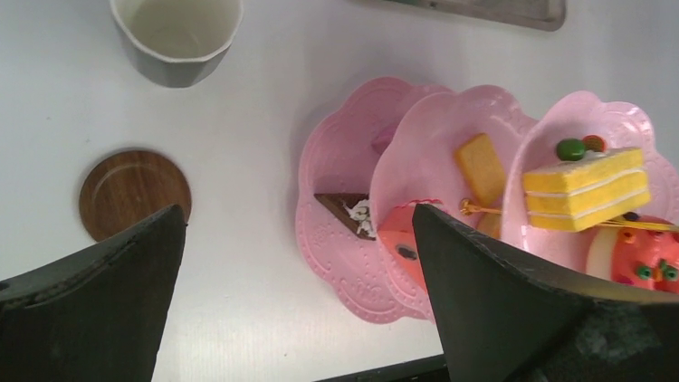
> To drag the yellow layer cake at [587, 186] toward the middle of the image, which side of it do you hold, right or left?
[A] left
[B] right
[A]
> A vertical line sweeps across the photo from right to left. Which does it reach last, the yellow layer cake at [587, 186] or the chocolate wedge at [347, 212]?
[A] the yellow layer cake
[B] the chocolate wedge
[B]
> Would it be accurate to say the yellow layer cake at [587, 186] is farther from the camera than the chocolate wedge at [347, 212]?
[A] no
[B] yes
[A]
